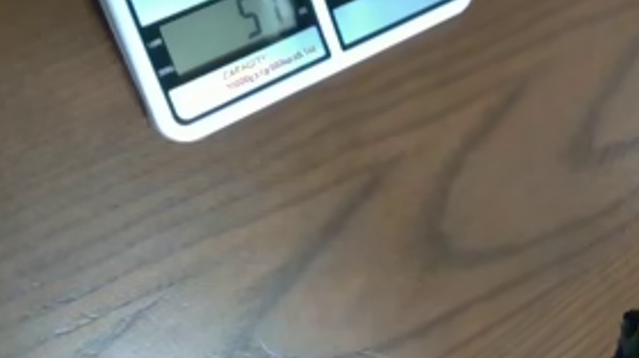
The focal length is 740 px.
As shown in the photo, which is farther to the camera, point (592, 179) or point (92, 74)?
point (592, 179)

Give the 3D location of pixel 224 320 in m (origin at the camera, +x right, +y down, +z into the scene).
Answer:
(-0.037, 0.054, 0.289)

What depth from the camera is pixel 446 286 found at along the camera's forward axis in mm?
334

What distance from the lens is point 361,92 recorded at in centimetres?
31.2

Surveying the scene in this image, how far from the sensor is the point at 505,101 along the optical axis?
34.5 cm

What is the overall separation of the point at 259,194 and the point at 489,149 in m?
0.113

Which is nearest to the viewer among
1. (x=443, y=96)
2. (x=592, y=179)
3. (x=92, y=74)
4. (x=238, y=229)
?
(x=92, y=74)

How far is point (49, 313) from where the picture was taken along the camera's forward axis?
260 millimetres

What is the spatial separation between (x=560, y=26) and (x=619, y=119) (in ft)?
0.190

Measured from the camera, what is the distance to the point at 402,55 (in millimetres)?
320

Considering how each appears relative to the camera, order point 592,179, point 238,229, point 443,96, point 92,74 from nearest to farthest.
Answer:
1. point 92,74
2. point 238,229
3. point 443,96
4. point 592,179

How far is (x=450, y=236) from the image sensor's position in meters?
0.334

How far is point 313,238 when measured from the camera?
305mm

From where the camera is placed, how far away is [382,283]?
32.0 cm

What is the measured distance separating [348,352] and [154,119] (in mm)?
127

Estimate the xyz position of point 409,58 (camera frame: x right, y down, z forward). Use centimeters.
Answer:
(3.9, -5.3, 32.2)

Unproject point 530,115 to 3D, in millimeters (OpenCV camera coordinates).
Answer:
(98, -30, 352)

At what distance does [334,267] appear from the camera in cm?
30.9

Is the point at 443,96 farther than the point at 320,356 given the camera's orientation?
Yes

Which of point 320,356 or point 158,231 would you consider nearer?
point 158,231

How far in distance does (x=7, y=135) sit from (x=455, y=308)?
0.201 metres

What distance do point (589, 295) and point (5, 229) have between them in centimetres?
26.8

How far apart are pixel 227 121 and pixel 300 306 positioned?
82mm
